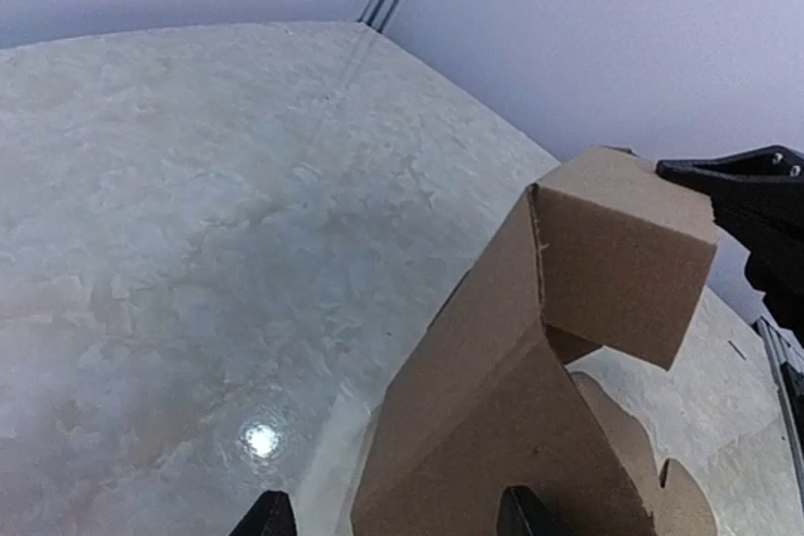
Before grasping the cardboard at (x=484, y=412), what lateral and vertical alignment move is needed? 19 millimetres right, 10 millimetres up.
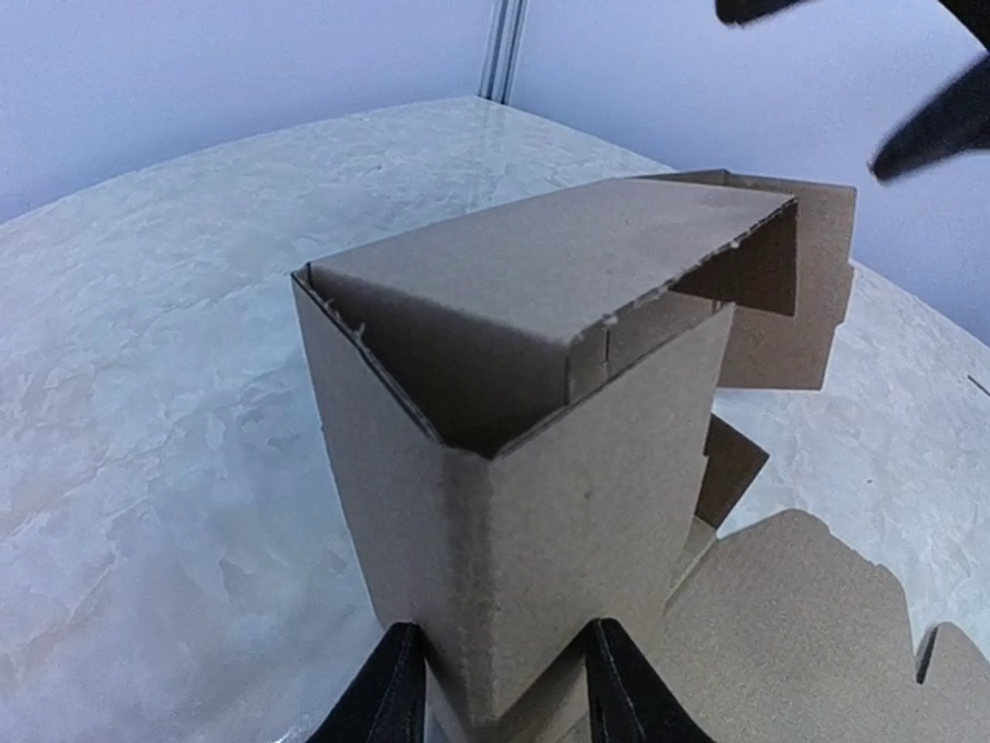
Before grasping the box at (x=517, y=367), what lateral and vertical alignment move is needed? 1 millimetre right, 60 millimetres up.
